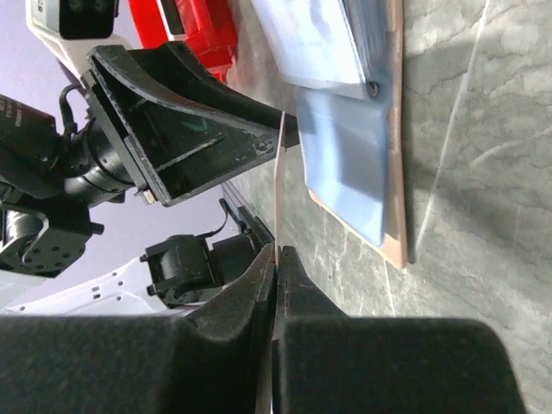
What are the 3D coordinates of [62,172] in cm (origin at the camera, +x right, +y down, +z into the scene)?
(-15.7, -2.6, 28.3)

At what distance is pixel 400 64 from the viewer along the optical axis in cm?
12.9

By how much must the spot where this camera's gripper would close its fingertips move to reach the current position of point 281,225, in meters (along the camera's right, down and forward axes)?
(0.004, 0.002, 0.246)

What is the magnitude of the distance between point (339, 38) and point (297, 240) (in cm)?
24.2

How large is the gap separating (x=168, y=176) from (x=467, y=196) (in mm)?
174

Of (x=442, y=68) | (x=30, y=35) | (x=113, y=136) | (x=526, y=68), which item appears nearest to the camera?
(x=526, y=68)

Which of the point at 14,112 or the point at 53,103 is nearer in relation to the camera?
the point at 14,112

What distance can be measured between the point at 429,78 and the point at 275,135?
0.337 feet

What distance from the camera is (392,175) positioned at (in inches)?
6.03

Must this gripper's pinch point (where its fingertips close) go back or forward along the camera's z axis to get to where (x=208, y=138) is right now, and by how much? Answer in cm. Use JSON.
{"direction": "forward", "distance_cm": 7.5}

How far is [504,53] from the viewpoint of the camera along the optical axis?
0.304 ft

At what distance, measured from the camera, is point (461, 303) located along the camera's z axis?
0.142 meters

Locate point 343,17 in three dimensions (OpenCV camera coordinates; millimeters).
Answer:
(23, -63, 123)

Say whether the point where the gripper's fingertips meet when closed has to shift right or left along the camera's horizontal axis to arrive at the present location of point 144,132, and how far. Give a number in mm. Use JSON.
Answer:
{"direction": "left", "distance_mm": 81}

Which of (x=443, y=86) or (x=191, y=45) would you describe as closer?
(x=443, y=86)

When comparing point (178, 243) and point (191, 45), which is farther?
point (178, 243)

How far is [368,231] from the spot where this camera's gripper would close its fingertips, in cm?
5.5

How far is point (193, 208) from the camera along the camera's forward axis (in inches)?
31.09

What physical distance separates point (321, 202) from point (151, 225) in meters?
0.602

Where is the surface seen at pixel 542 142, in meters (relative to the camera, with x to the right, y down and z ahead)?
(0.067, -0.016, 0.090)

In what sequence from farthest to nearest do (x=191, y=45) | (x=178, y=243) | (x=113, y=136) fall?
(x=178, y=243) > (x=191, y=45) > (x=113, y=136)

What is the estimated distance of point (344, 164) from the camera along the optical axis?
0.184 meters

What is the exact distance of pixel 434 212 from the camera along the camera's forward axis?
0.141 m

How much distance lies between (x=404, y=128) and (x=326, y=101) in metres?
0.050

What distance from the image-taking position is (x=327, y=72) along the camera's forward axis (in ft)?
0.501

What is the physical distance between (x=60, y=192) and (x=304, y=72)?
0.220 meters

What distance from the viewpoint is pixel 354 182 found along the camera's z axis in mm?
180
